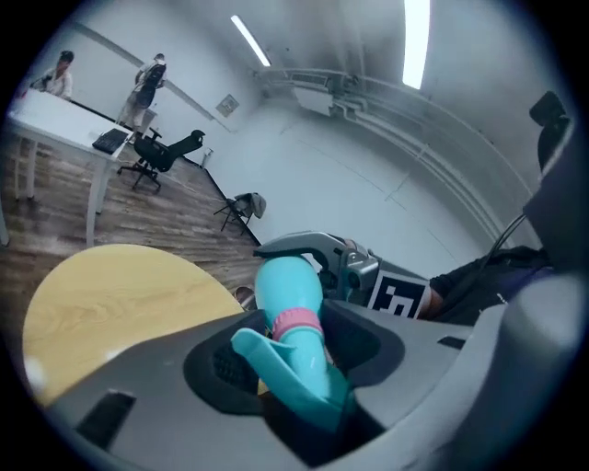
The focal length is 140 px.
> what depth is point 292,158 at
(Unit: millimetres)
2940 mm
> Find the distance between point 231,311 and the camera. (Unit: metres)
0.446 m
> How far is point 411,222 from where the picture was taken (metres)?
1.961 m
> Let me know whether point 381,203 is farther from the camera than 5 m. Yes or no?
no
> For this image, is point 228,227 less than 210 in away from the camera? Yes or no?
yes
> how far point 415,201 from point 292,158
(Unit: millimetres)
2643 mm
